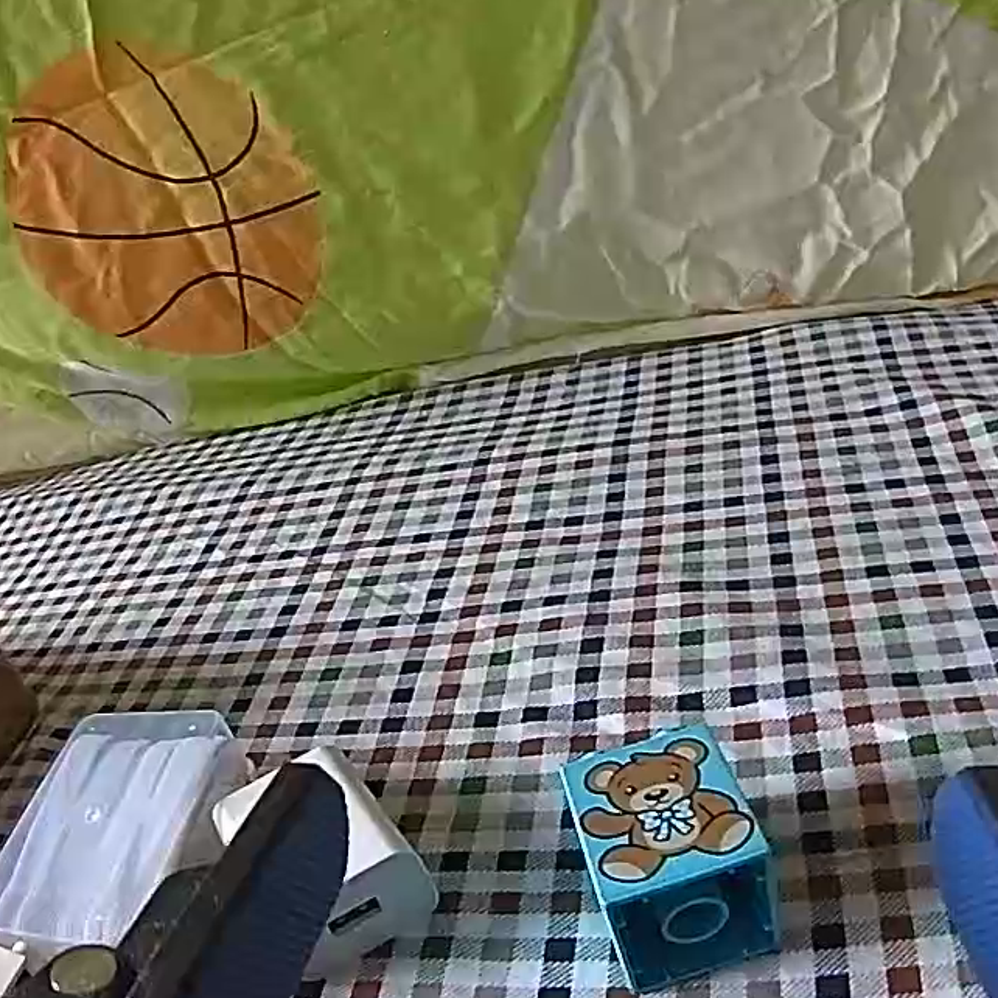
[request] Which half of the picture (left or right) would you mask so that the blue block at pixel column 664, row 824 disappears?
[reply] Right.
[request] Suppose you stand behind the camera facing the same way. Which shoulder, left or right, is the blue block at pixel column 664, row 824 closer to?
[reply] Right.
